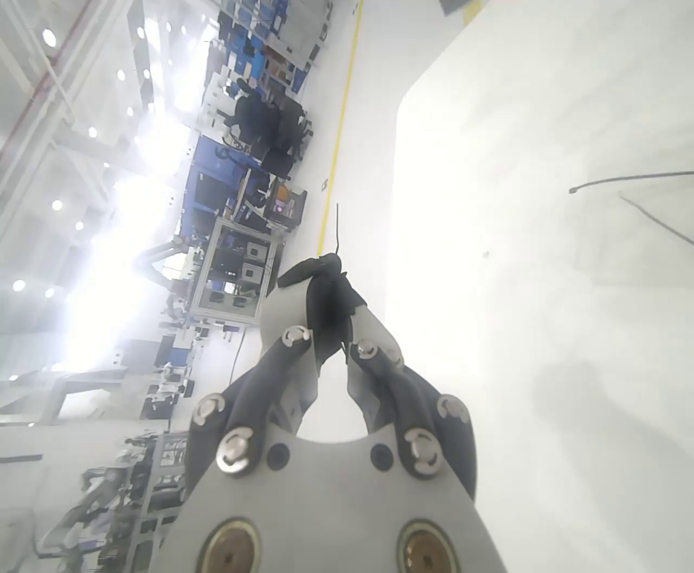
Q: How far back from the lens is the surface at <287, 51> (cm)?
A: approximately 494.1 cm
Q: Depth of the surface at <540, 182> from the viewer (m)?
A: approximately 0.292 m
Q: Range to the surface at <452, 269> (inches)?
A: approximately 14.3 in
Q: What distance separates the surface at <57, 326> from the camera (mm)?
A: approximately 7202 mm
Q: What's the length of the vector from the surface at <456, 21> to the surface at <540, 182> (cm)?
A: approximately 207.8 cm
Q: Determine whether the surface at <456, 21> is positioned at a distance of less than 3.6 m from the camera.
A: yes
